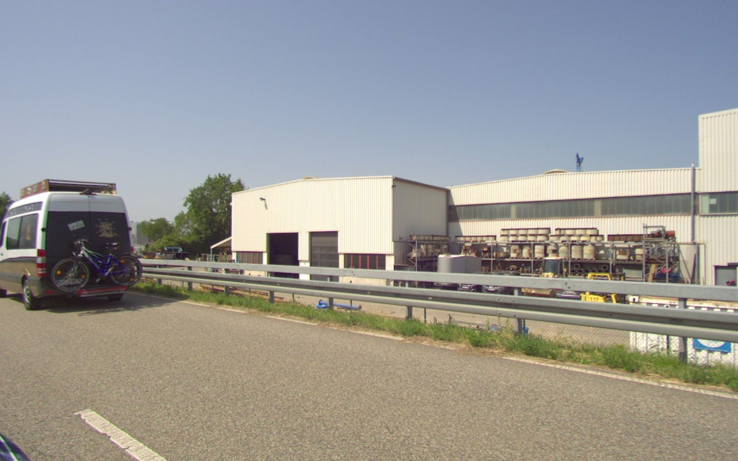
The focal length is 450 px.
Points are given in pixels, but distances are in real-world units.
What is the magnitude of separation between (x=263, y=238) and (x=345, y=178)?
37.8ft

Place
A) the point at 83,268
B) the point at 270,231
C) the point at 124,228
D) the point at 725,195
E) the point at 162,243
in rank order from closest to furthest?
1. the point at 83,268
2. the point at 124,228
3. the point at 162,243
4. the point at 725,195
5. the point at 270,231

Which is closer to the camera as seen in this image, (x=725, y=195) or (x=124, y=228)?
(x=124, y=228)

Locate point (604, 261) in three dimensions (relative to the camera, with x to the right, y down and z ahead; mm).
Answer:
(16933, 2175, 32385)

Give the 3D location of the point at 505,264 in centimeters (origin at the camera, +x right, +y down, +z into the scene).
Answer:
(1155, 276, 3820)

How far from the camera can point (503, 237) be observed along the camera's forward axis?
37.2 m

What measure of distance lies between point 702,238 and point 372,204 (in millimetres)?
22916

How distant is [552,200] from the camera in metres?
36.2

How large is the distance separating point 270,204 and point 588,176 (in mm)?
27763

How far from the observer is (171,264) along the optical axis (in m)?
9.11

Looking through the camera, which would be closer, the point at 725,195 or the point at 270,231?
the point at 725,195

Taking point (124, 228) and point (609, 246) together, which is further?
point (609, 246)

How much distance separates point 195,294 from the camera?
12.0 meters

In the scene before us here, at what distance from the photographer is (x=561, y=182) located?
3565 centimetres

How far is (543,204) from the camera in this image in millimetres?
36595

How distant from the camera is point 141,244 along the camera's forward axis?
9.02m

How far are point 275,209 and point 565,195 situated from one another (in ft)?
83.3

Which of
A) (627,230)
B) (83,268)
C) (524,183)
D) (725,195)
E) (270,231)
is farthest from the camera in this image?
(270,231)

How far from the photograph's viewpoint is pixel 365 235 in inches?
1422

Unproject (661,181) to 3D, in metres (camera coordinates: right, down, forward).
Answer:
(20.55, -3.35, 31.57)

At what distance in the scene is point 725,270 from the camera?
1157 inches

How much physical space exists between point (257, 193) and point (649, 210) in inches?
1319

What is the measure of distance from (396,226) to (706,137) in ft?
71.6
